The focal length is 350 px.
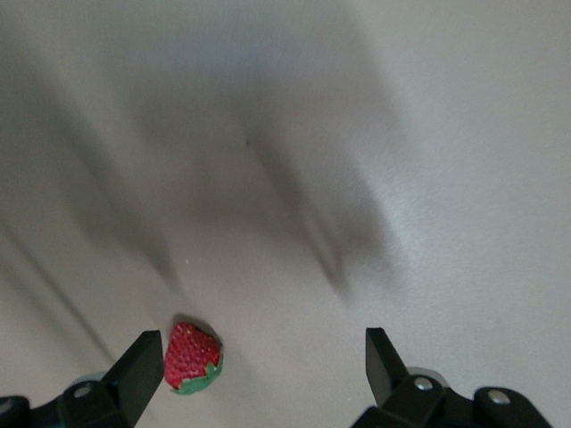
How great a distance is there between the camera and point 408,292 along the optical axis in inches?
7.24

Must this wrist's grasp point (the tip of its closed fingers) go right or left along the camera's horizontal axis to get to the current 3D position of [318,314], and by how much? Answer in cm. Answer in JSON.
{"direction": "right", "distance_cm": 2.8}

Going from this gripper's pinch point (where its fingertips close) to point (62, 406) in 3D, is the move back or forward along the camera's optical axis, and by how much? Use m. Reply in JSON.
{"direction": "back", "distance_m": 0.064}

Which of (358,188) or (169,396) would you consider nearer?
(358,188)

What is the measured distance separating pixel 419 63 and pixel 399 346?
0.482 feet

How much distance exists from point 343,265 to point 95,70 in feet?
0.533

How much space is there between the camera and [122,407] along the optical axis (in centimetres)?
11.4

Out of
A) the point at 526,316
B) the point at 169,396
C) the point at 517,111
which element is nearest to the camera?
the point at 517,111

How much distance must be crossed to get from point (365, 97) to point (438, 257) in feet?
0.293

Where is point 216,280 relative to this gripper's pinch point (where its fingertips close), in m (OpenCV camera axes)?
(-0.029, -0.024, 0.028)

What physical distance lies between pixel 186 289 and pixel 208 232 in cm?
3.6

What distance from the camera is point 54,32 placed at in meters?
0.172

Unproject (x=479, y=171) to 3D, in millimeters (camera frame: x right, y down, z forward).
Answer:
(94, -21, 168)

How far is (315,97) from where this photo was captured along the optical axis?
0.168m

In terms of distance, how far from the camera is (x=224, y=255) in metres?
0.188

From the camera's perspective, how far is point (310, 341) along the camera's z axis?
19.5cm

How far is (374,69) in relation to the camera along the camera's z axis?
16.2cm

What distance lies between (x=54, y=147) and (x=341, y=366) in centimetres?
19.9

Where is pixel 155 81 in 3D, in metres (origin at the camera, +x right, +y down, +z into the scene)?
(-0.066, -0.067, 0.172)

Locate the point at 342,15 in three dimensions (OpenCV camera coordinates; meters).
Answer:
(0.025, -0.093, 0.159)

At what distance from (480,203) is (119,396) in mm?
175

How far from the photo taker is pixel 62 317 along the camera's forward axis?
0.206 m

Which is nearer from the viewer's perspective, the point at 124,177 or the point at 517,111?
the point at 517,111

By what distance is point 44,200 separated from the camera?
191 mm

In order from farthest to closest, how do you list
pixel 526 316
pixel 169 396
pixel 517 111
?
pixel 169 396 > pixel 526 316 > pixel 517 111

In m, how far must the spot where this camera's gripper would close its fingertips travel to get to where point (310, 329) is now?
0.038

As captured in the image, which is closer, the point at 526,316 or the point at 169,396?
the point at 526,316
